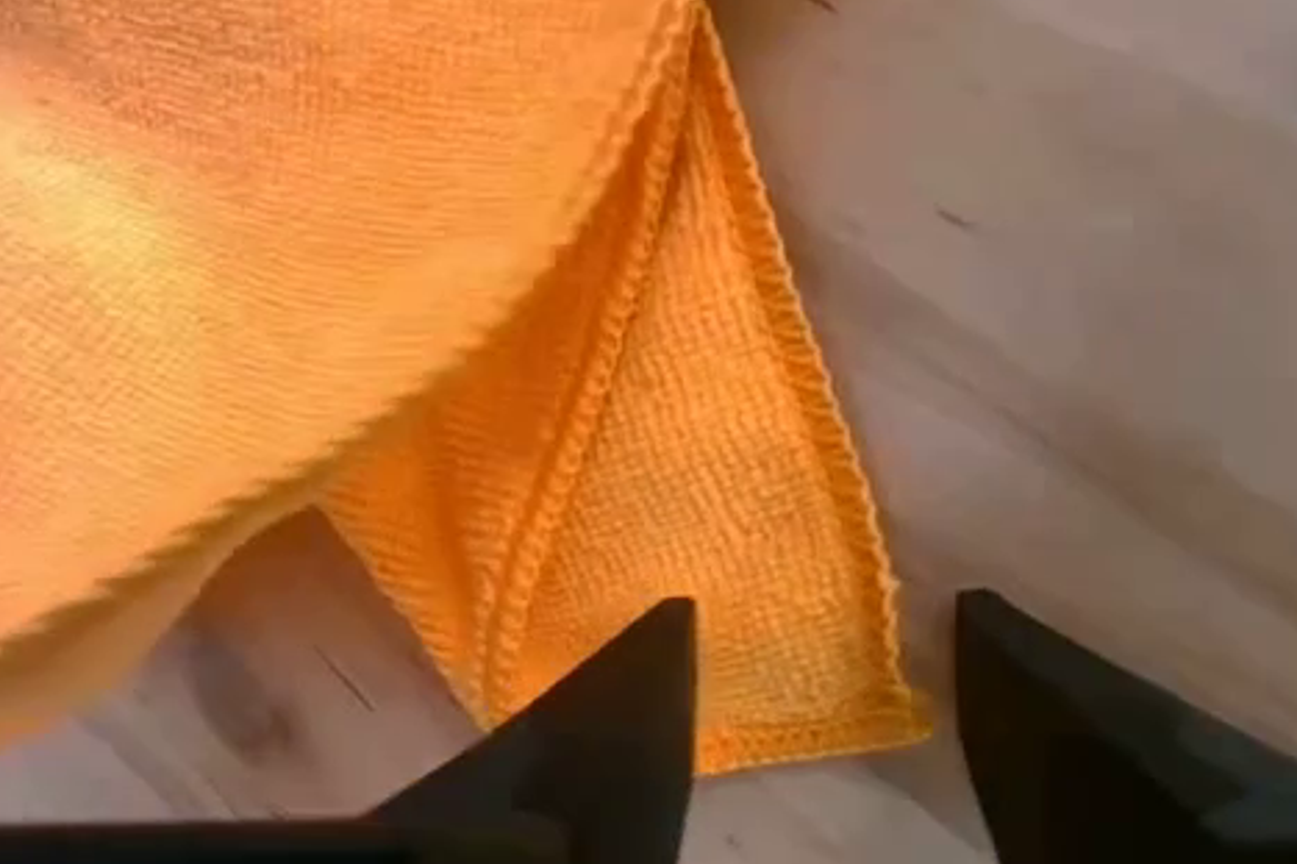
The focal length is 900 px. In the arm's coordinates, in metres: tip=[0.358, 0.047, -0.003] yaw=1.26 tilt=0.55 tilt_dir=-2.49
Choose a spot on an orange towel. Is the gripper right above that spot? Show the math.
Orange towel: at (309, 240)
Spot straight below the gripper: (843, 627)
Gap right in the picture ~ -0.073 m
Gap up in the picture ~ 0.050 m
Picture right, in the arm's axes = (cos(yaw), sin(yaw)) = (cos(1.26), sin(1.26)) = (0.306, 0.952)
Picture up, in the arm's axes = (-sin(yaw), cos(yaw)) = (-0.952, 0.306)
Move = gap right * picture right + gap up * picture up = -0.073 * (0.306, 0.952) + 0.050 * (-0.952, 0.306) = (-0.070, -0.054) m
Goal = tip + move = (0.358, 0.047) + (-0.070, -0.054) = (0.288, -0.007) m
Length of the move = sqrt((-0.070)**2 + (-0.054)**2) = 0.088 m
Lined up (within 0.02 m)? 0.088 >= 0.02, so no
